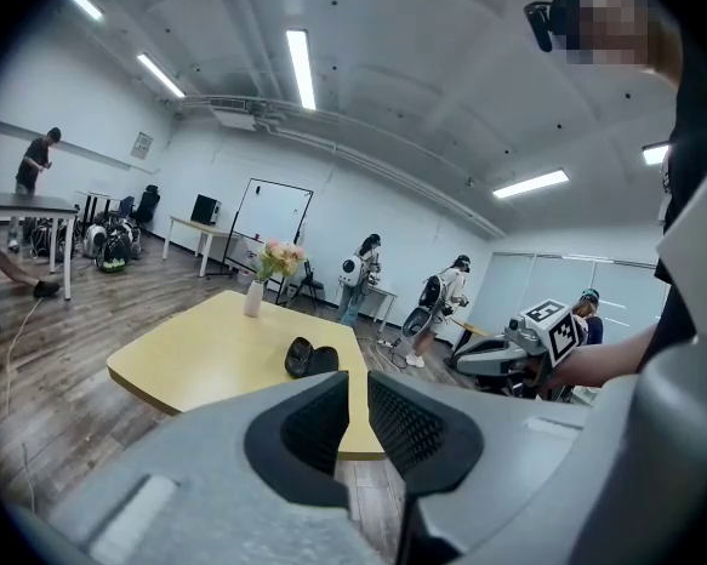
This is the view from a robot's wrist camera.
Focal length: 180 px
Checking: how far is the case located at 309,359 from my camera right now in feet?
1.6 feet
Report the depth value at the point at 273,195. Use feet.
8.7 feet
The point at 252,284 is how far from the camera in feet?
2.1 feet
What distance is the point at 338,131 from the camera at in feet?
10.4 feet
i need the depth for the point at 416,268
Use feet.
13.1 feet
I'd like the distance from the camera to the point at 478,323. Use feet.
12.2 feet
